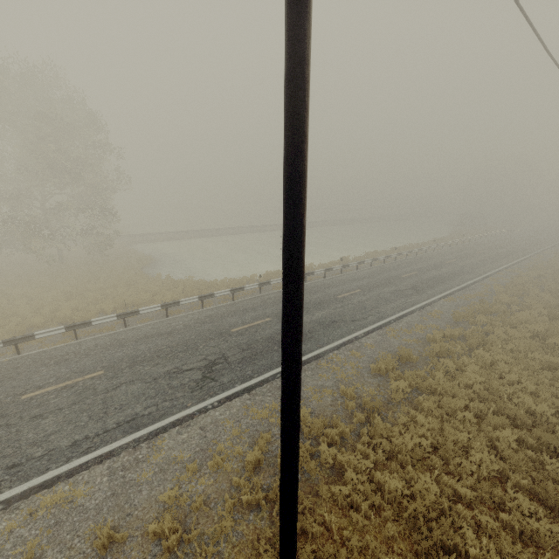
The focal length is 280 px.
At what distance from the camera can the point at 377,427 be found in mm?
7465

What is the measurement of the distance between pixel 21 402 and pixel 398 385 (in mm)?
11770

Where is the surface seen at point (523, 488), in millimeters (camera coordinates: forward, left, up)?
(6355, -5551, -4757)

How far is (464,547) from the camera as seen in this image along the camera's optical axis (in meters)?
5.23

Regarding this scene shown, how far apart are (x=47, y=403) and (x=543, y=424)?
14.5 m

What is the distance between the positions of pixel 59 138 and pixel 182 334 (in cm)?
2124

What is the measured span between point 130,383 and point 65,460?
2.83m

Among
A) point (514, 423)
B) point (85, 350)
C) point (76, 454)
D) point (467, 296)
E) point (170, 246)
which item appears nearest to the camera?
point (76, 454)

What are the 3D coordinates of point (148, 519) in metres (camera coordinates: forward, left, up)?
(5.74, 2.70, -4.92)

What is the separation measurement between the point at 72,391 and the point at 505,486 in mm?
12320

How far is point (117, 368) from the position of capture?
1030 centimetres

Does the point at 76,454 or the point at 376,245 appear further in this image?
the point at 376,245

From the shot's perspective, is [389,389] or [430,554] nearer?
[430,554]

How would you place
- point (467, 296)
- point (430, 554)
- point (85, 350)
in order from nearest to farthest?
point (430, 554) < point (85, 350) < point (467, 296)

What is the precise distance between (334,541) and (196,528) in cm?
276

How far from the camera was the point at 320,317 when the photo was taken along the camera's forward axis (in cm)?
1453

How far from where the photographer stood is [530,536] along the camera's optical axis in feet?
18.1

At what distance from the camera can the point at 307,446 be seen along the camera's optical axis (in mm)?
7105

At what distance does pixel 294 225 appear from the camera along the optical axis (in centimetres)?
287

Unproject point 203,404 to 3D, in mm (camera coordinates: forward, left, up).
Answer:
(8648, 2365, -3878)

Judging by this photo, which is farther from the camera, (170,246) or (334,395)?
(170,246)
